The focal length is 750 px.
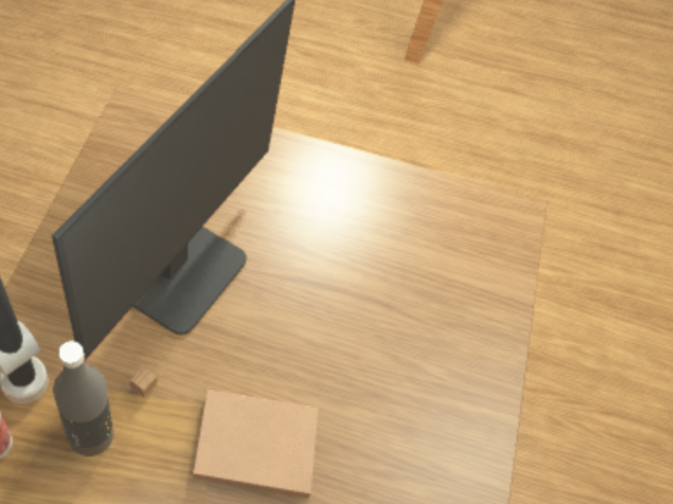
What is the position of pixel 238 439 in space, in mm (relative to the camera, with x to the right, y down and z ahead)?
(-155, 301, 1180)

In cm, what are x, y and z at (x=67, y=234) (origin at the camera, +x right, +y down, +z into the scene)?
(-32.5, -2.4, 87.4)

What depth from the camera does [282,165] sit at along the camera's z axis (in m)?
1.557

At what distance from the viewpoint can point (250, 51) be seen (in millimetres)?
1118

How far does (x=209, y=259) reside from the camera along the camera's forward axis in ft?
4.540

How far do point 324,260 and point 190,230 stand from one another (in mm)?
285

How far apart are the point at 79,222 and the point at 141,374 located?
1.306ft

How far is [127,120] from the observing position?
5.094ft

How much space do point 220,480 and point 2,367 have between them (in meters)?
0.382

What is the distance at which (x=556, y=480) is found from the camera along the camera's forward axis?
208.3 cm

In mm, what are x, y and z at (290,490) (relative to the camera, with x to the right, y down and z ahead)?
(-69, 371, 1154)

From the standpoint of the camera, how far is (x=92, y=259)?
0.971 m

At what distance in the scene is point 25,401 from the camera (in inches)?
45.25

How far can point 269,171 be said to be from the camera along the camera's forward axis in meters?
1.543

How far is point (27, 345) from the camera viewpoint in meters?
1.062
